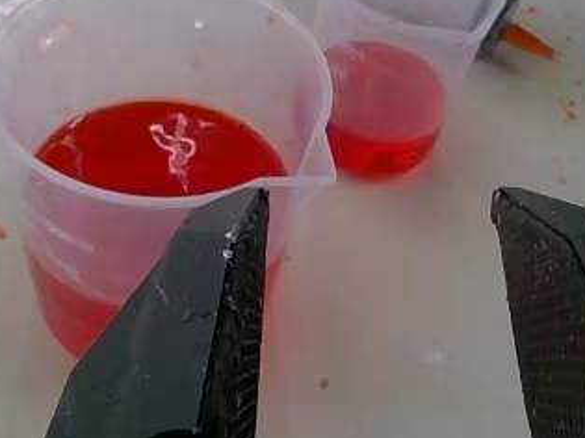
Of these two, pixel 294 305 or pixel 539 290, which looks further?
pixel 294 305

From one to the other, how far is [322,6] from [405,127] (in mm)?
63

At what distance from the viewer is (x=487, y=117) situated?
0.359 m

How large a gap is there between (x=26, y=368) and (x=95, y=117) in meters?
0.086

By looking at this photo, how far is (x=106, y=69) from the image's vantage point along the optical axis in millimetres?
246

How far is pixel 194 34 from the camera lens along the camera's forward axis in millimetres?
244

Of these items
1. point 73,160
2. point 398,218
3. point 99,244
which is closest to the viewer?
point 99,244

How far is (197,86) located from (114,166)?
42 millimetres

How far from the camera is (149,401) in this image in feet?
0.209

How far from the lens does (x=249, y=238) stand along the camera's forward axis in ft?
0.288

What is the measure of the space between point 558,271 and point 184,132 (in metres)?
0.191

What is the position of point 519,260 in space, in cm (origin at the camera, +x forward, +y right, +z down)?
(9.6, 3.0, 0.5)

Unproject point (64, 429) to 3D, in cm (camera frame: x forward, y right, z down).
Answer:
(6.4, -1.9, 1.8)

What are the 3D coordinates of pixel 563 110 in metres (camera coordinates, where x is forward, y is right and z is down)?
(0.371, 0.140, -0.056)

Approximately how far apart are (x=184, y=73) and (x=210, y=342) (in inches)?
7.89

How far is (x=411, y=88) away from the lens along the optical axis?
0.297 m

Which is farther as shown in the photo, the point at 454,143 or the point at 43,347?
the point at 454,143

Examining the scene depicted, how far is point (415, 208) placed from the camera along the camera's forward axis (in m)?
0.318

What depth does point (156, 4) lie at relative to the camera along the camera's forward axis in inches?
9.29

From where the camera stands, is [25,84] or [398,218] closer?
[25,84]

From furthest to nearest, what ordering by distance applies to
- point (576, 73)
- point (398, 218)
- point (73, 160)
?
point (576, 73), point (398, 218), point (73, 160)

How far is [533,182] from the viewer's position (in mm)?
336

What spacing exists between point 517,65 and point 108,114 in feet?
0.766
